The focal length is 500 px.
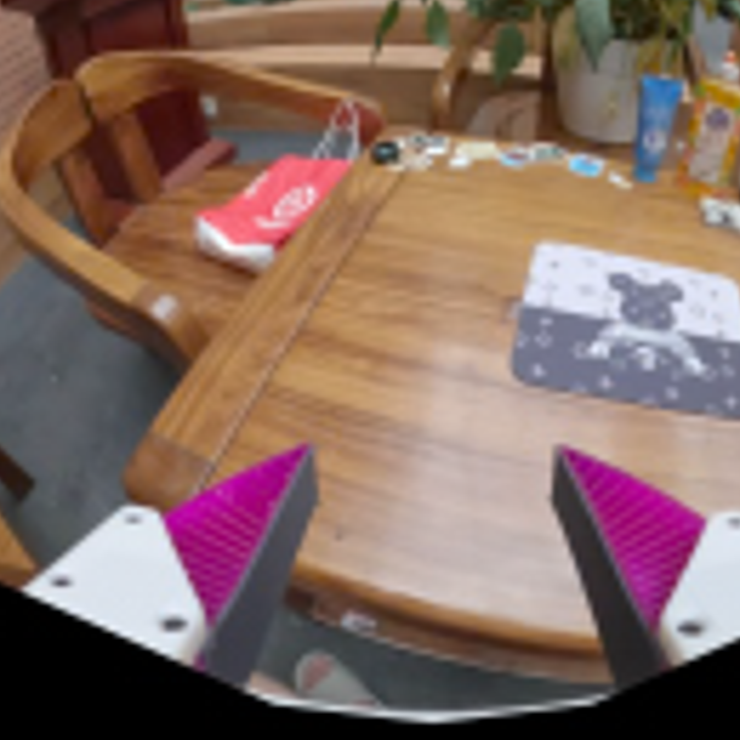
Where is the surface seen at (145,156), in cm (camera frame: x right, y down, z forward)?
(-53.5, -45.7, 98.7)

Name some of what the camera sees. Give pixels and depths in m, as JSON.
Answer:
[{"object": "patterned grey mouse mat", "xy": [640, 333], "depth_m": 0.442}, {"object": "red packet", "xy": [276, 207], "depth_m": 0.879}, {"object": "wooden table", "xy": [395, 350], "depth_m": 0.469}]

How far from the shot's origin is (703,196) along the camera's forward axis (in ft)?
1.87

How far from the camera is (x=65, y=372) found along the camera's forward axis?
1.28 metres

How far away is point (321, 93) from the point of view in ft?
2.89

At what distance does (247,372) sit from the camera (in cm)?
46.8

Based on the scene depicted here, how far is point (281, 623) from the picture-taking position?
0.90 metres

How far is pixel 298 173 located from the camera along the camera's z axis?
3.031ft

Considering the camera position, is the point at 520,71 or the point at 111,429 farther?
the point at 520,71

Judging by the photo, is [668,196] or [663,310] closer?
[663,310]

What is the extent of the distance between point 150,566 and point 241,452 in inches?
13.10

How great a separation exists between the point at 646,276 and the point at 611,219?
0.12 metres

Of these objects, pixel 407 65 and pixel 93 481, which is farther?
pixel 407 65

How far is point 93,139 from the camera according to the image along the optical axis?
134.6 centimetres

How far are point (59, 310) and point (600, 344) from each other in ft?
5.42

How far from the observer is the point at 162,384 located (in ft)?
4.02

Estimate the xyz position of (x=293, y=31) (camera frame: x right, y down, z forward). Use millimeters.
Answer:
(-446, -1669, 2076)

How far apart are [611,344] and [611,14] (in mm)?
835
